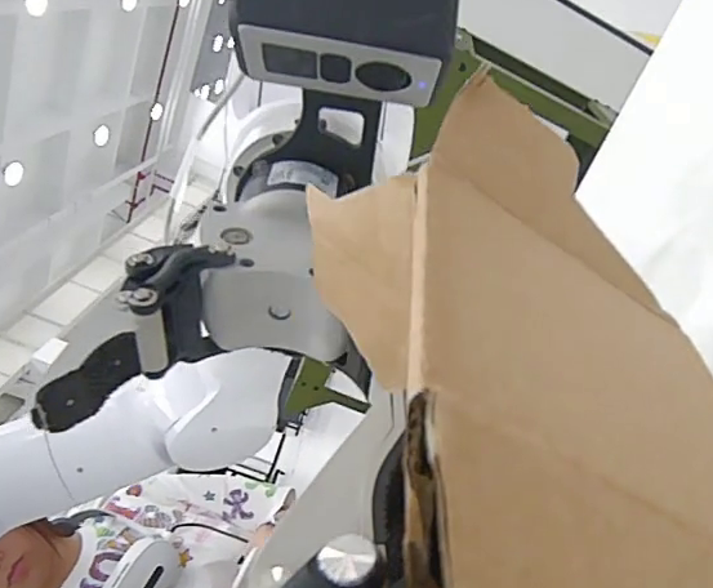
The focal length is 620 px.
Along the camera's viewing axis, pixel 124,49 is 238.5 inches out.
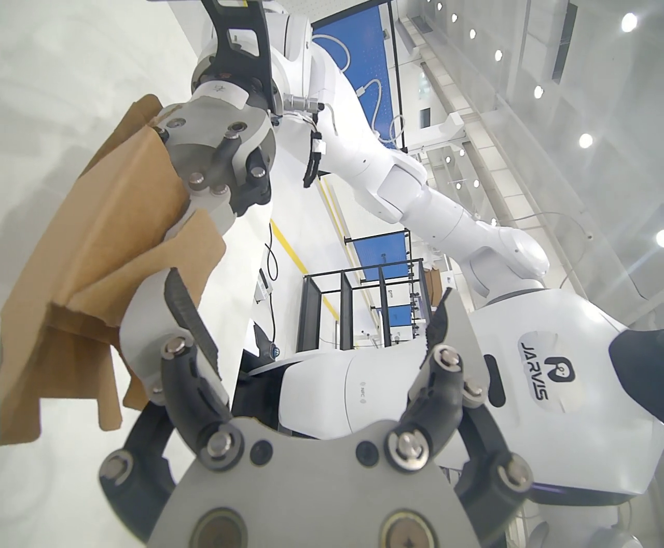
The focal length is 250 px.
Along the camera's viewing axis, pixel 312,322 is 89.4 inches out.
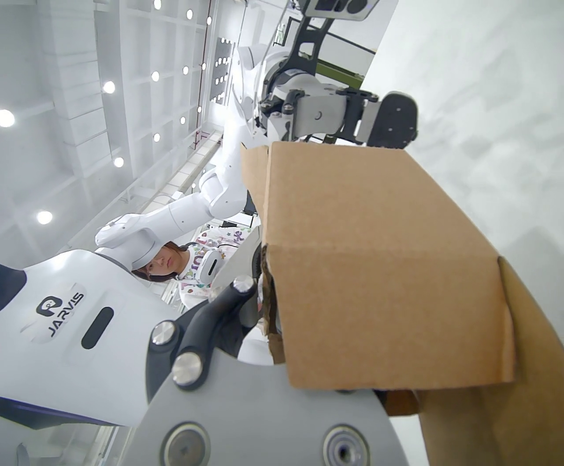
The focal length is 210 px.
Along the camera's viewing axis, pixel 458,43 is 9.2 inches out.
